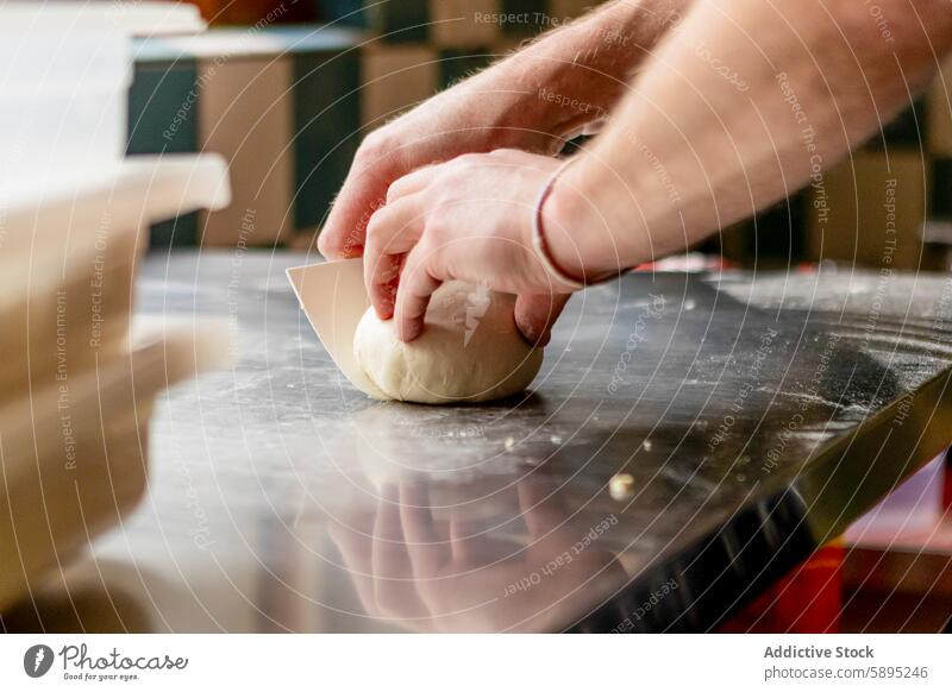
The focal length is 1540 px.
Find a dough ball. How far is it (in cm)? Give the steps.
Pixel: (451, 351)
Edge pixels: (356, 356), (539, 348)
Apparent size = √((539 − 356)² + (356 − 348)²) = 183 px
Actual size ≈ 11.3 cm
Distance = focal length × actual size / apparent size = 1540 × 11.3 / 183 = 95.1 cm
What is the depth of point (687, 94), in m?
0.818
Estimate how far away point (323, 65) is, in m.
1.008
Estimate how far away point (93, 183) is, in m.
0.971
